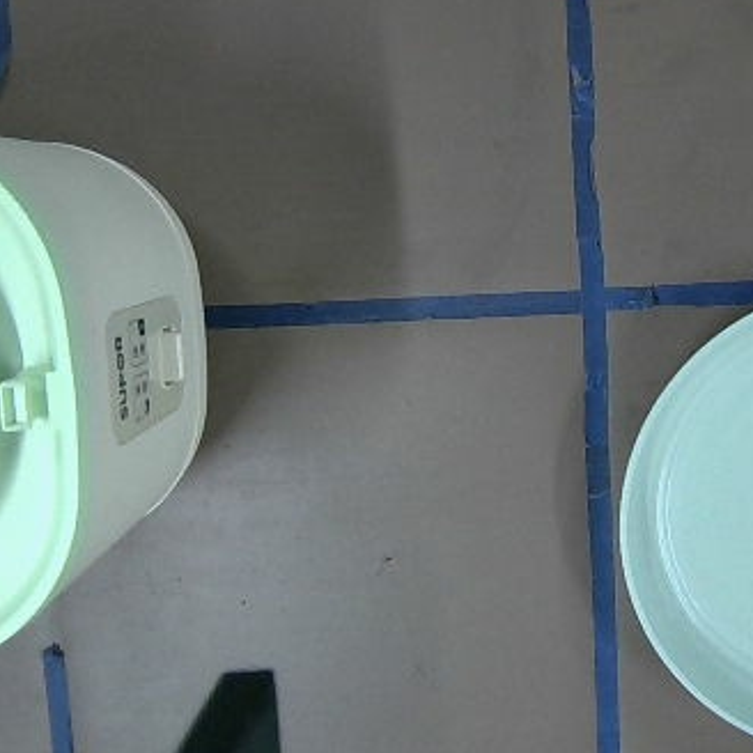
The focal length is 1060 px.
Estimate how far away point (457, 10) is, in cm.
44.3
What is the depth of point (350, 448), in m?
0.465
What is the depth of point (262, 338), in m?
0.461
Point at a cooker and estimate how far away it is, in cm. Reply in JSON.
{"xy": [99, 278], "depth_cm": 33.1}
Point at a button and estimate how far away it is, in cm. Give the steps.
Location: (171, 356)
Endpoints: (165, 329), (170, 386)
Apparent span = √((170 - 165)² + (386 - 329)²) = 57 px
True span ≈ 2.1 cm
Distance = focal length · true span / apparent span = 1060 · 2.1 / 57 = 39.1 cm
